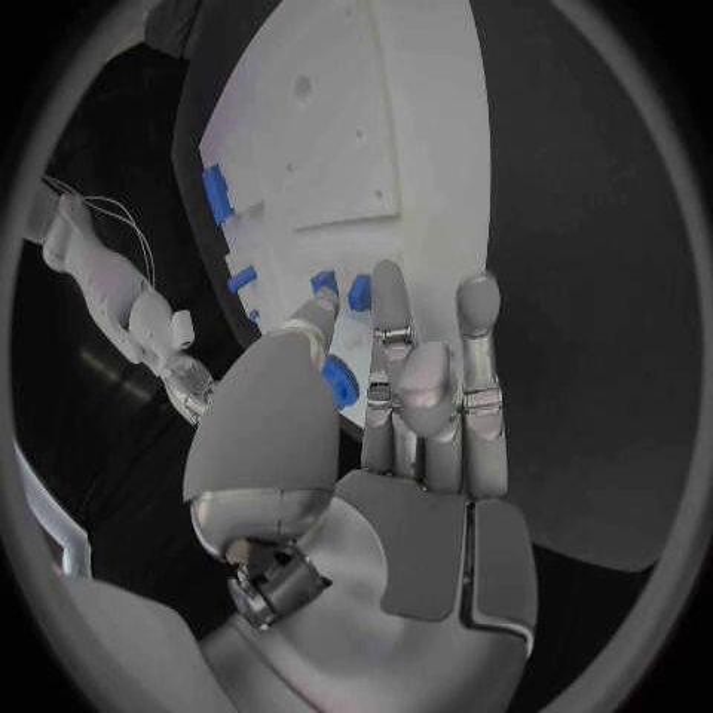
Question: Locate a small peg with one point. Return JSON.
Answer: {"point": [357, 291]}

Question: What's the as-the-crow-flies distance from the surface at <367, 247> to the surface at <235, 174>? In centimeters, please. Return JSON.
Answer: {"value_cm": 18.6}

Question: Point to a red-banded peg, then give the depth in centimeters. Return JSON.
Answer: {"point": null, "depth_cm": null}

